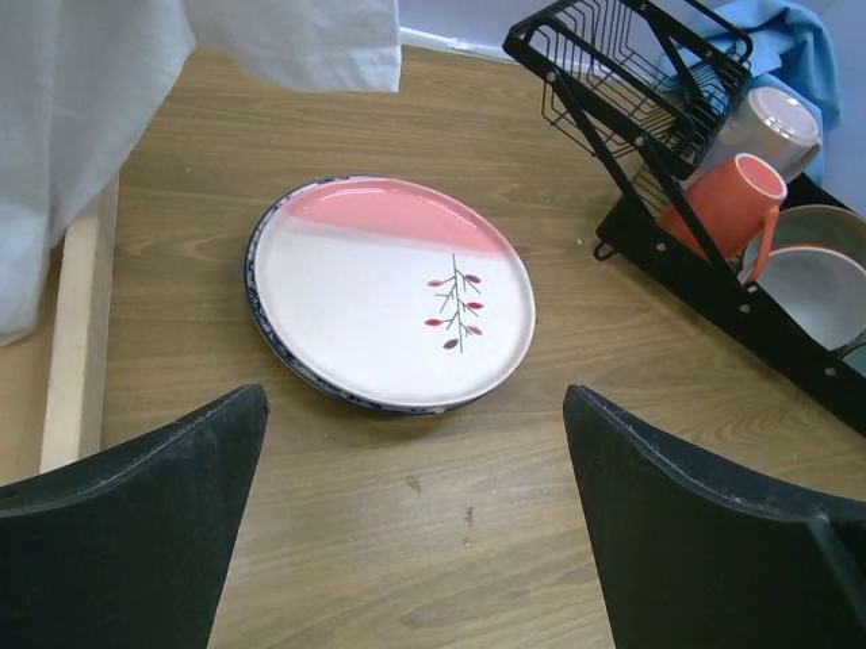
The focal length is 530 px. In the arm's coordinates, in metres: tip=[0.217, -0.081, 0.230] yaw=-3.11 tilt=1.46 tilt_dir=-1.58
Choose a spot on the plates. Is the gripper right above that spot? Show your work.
Plates: pixel (394, 287)
Where the gripper would land: (316, 546)
Offset right in the image ≈ 0.030 m
Offset up in the image ≈ 0.174 m
Image right, in the arm's axes = (cos(yaw), sin(yaw)) = (cos(-3.11), sin(-3.11)) = (-1.000, -0.032)
Image up, in the arm's axes = (-sin(yaw), cos(yaw)) = (0.032, -1.000)
Move = offset right × image right + offset up × image up = 0.030 × (-1.000, -0.032) + 0.174 × (0.032, -1.000) = (-0.024, -0.175) m
Goal = tip + move = (0.217, -0.081) + (-0.024, -0.175) = (0.193, -0.256) m
Length of the move = √((-0.024)² + (-0.175)²) = 0.177 m
Lined up (within 0.02 m)? 0.177 ≥ 0.02, so no
